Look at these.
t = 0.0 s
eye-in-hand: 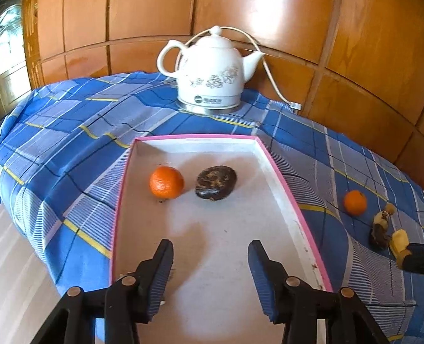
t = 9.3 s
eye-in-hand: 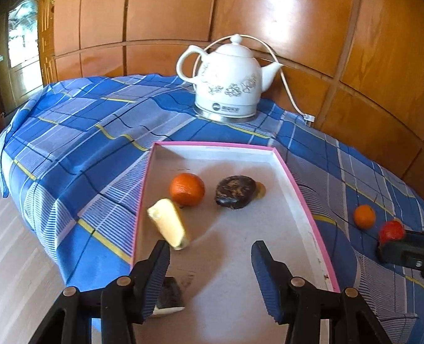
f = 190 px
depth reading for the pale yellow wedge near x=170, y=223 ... 16.7 centimeters.
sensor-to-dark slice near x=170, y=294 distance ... 11.6 centimeters.
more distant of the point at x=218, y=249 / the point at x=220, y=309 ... The point at x=218, y=249.
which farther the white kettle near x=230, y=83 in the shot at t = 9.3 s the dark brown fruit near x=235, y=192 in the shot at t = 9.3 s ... The white kettle.
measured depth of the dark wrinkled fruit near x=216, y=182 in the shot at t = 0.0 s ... 20.8 centimeters.
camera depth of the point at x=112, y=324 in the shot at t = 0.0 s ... 4.3 centimeters.
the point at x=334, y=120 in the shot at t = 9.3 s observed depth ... 47.1 centimeters.
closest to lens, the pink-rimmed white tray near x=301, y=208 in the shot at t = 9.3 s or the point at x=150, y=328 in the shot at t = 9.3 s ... The point at x=150, y=328 in the shot at t = 9.3 s.
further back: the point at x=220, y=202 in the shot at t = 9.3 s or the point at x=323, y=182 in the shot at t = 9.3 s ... The point at x=323, y=182 in the shot at t = 9.3 s.
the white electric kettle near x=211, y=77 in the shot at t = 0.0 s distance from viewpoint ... 34.8 centimeters.
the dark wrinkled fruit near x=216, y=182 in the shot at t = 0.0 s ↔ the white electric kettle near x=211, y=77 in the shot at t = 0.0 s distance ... 24.6 centimeters.
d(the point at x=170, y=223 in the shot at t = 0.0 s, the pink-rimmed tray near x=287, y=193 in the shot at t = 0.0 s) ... 13.7 centimeters.
